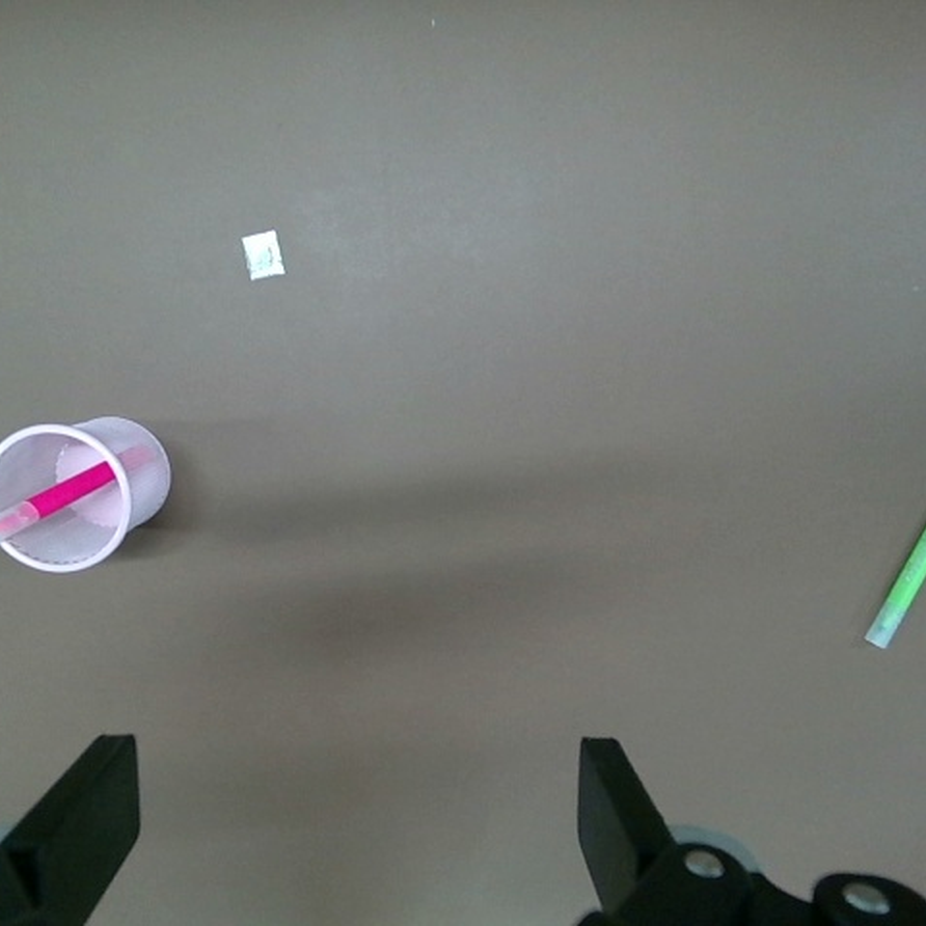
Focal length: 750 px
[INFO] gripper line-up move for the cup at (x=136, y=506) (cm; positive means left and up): (16, 1)
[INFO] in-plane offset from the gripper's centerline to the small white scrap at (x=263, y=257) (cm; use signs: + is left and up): (9, 18)
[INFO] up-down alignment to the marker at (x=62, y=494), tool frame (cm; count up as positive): 2
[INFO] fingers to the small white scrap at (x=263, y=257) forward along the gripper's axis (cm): 37
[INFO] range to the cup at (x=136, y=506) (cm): 47
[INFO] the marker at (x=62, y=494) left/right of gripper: left
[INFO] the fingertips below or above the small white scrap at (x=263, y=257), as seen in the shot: below
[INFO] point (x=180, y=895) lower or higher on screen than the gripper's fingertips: lower
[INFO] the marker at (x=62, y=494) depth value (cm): 46
